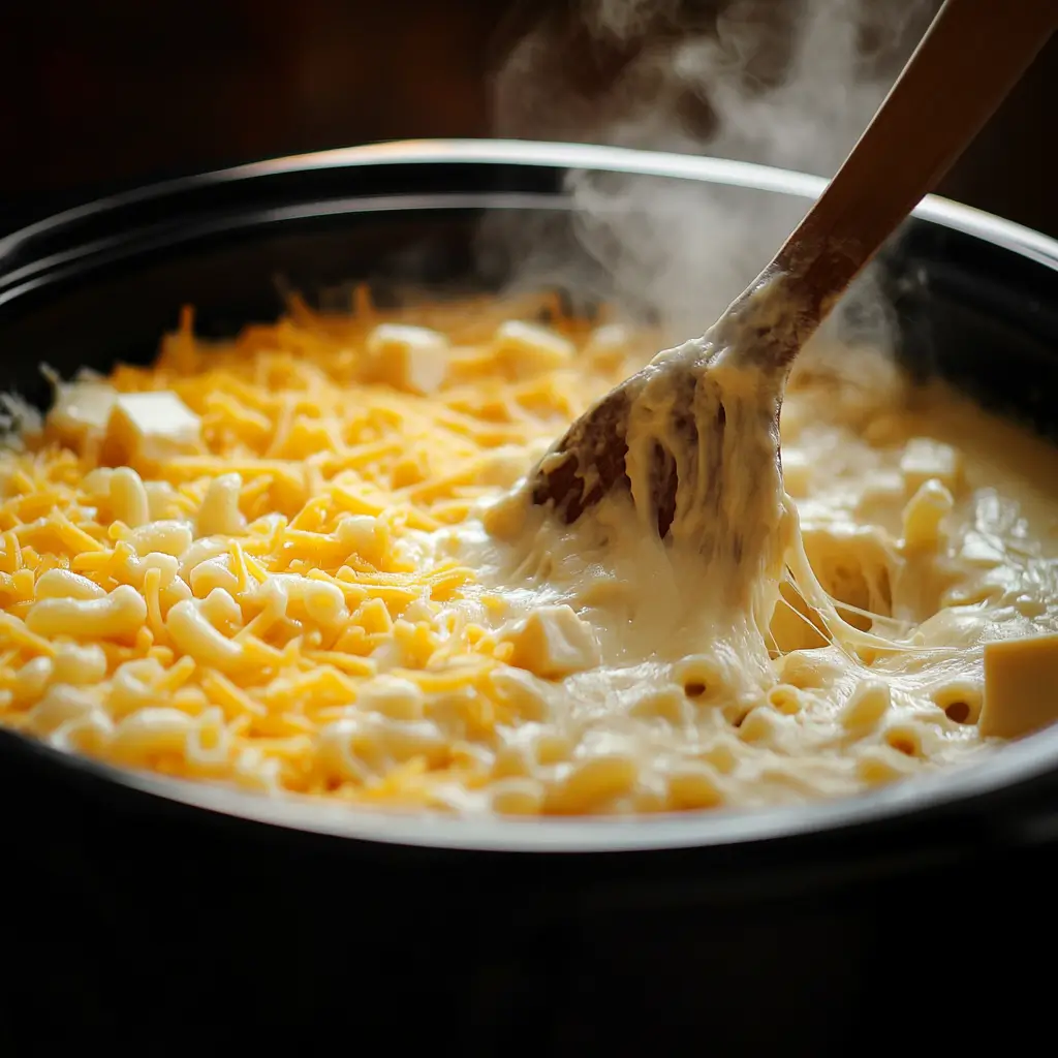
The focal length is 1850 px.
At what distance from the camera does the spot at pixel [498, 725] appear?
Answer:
Depth: 40.6 cm.
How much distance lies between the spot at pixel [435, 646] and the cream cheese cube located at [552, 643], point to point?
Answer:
~2.7 cm
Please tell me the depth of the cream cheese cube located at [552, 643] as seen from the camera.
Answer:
42.8 cm from the camera.
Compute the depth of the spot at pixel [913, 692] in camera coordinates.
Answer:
Roughly 44.2 cm.
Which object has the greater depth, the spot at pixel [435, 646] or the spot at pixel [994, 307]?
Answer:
The more distant is the spot at pixel [994, 307].
